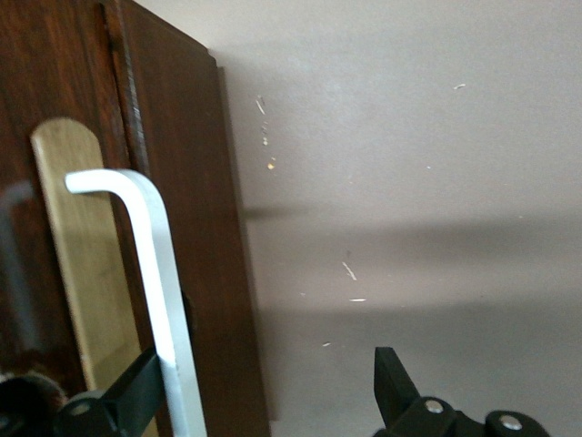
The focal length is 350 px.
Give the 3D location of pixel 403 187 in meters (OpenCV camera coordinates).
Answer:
(0.077, -0.025, 0.249)

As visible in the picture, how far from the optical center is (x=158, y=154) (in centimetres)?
17.9

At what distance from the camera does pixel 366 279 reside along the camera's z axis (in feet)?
0.879

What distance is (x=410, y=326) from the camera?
266 mm

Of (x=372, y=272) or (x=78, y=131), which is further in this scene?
(x=372, y=272)

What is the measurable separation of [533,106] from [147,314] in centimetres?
25.3

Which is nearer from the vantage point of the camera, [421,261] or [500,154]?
[500,154]

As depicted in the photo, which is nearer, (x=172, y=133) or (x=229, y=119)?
(x=172, y=133)

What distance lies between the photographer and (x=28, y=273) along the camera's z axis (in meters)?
0.120

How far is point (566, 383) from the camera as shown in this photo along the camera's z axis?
0.246 metres

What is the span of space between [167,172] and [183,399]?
0.110 meters

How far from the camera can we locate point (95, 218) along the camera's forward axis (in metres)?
0.142

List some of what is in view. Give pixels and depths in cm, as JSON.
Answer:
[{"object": "handle", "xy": [164, 300], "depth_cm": 12.8}]

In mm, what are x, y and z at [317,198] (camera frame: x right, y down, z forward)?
(18, -18, 265)

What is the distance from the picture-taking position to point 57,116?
0.132m

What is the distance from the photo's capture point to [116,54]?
0.160 meters

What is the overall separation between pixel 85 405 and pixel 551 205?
270 mm

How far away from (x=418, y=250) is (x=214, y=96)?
18.5 centimetres
